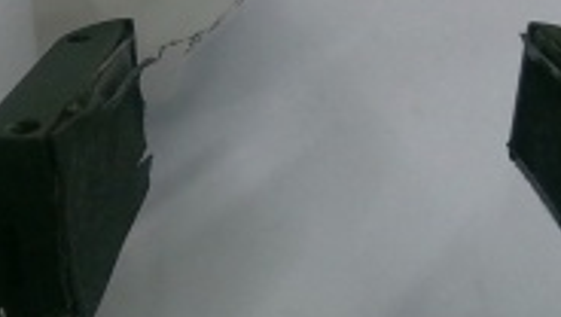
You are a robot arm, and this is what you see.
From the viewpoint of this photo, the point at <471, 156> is 15.0cm away.
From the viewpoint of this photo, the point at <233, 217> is 12.9cm away.
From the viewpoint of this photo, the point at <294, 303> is 12.4cm away.
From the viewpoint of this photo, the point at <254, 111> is 14.3cm away.
